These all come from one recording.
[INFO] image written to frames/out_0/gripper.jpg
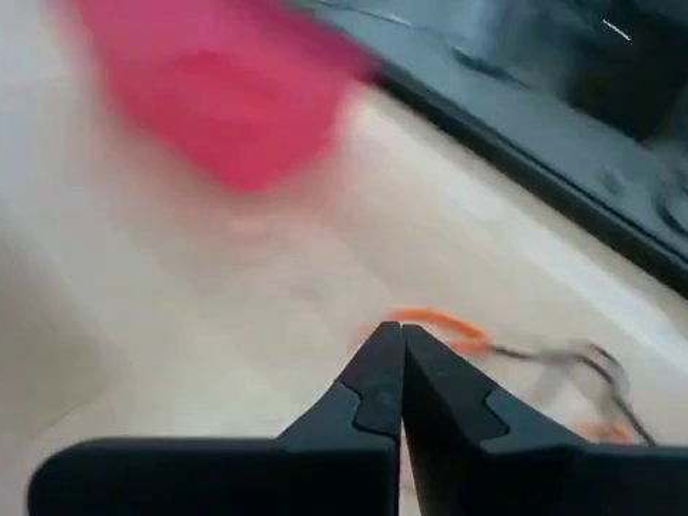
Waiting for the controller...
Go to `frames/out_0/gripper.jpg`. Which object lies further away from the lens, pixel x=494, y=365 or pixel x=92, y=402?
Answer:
Pixel x=494, y=365
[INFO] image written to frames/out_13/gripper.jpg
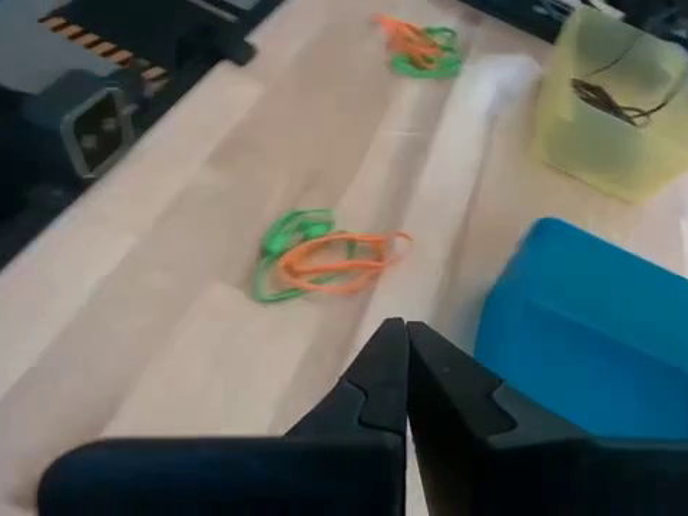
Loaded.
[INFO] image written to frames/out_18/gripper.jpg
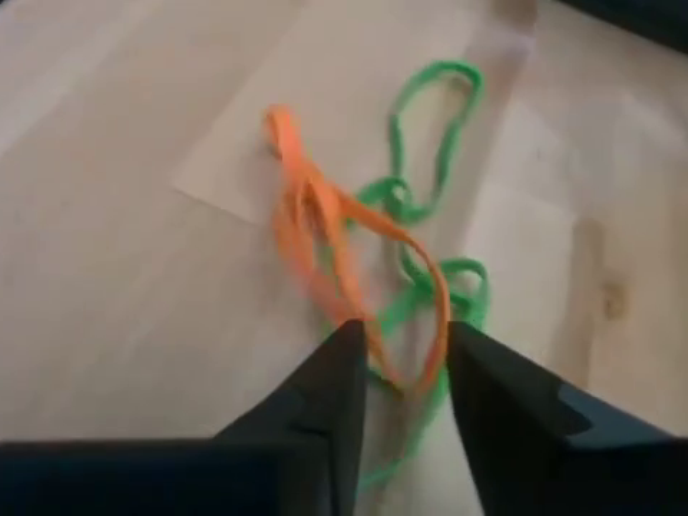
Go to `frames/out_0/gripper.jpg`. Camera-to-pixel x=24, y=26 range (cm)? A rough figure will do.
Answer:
40 centimetres
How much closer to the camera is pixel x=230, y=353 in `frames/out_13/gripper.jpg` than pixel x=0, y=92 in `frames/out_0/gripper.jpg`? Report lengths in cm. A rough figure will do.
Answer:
10 centimetres
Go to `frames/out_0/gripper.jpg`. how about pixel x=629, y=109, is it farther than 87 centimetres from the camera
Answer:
Yes
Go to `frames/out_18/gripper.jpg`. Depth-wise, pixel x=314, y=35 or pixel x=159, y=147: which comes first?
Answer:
Pixel x=159, y=147
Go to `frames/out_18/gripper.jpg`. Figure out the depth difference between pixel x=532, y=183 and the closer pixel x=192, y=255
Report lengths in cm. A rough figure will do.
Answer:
3 centimetres
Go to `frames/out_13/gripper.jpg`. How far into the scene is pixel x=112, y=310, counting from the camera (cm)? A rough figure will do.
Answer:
25 centimetres
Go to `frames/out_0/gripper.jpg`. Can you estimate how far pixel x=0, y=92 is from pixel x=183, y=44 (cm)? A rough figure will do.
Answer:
14 centimetres
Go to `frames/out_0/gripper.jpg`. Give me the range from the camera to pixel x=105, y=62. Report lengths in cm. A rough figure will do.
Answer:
31 centimetres
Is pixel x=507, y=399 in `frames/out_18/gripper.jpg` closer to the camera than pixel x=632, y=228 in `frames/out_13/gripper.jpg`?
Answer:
Yes
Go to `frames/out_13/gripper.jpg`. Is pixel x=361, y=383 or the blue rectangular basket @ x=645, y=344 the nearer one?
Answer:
Pixel x=361, y=383
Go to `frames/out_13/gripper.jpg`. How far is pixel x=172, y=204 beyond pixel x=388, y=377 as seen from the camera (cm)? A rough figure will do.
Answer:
22 centimetres
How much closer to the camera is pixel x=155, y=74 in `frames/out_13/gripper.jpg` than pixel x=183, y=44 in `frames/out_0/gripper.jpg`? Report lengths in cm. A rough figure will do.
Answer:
5 centimetres
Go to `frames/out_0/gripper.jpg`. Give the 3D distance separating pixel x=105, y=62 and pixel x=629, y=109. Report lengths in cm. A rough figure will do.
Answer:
190 centimetres
